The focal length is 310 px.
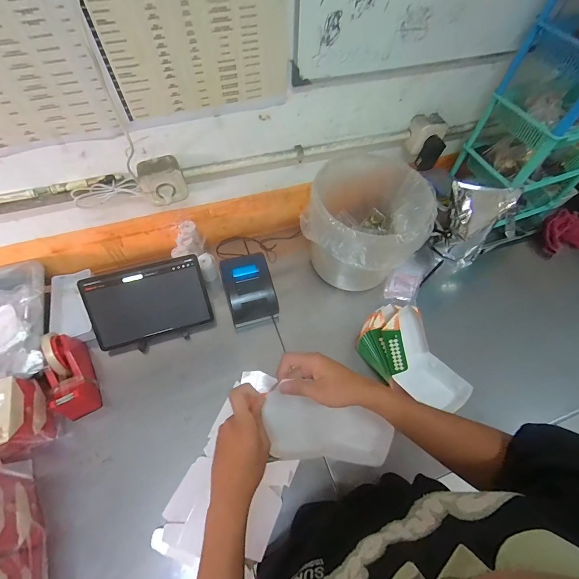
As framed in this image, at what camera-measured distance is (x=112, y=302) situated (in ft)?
2.185

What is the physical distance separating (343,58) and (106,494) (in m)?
0.940

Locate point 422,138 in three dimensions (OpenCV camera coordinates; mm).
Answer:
(317, -361, 742)

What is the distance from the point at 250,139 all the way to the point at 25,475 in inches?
29.78

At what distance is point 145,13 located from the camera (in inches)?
17.18

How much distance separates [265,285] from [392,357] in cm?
31.8

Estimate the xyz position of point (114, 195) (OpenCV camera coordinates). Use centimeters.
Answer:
(-34.3, -18.3, 60.8)

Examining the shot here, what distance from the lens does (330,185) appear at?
78.8 centimetres

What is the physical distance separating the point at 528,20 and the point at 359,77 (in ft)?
1.115

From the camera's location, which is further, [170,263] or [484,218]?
[484,218]

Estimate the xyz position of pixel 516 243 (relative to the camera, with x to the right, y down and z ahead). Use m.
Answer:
(0.702, -0.141, 0.961)

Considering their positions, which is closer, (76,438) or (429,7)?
(429,7)

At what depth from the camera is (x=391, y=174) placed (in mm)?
734

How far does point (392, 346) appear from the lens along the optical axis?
0.613 m

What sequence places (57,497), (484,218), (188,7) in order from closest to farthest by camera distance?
(188,7)
(57,497)
(484,218)

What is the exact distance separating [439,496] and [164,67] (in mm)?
710

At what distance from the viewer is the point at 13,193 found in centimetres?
56.9

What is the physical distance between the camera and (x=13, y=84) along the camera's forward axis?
0.444m

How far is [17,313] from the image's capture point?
0.605 m

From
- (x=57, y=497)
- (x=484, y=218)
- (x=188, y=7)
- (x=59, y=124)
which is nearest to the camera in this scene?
(x=188, y=7)

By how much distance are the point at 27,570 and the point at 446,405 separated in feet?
2.547

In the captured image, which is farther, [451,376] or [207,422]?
[207,422]

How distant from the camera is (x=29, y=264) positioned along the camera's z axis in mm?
698
